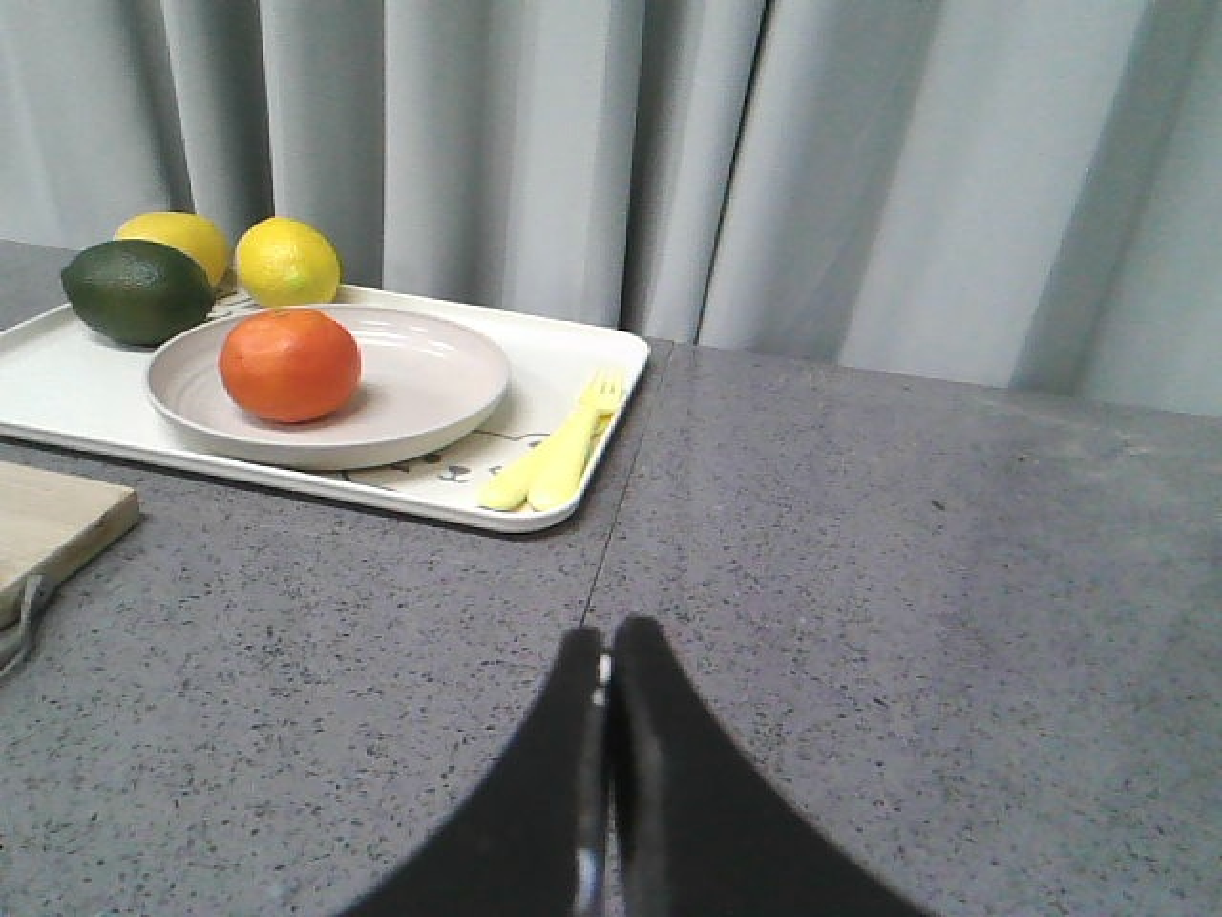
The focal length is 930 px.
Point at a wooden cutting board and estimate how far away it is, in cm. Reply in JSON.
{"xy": [58, 516], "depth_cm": 41.3}
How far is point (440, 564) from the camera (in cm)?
42.6
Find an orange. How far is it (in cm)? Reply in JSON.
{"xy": [291, 362], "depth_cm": 49.9}
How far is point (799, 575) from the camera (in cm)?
43.8
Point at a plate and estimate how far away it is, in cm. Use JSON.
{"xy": [434, 377], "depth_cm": 60.8}
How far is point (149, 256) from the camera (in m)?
0.591
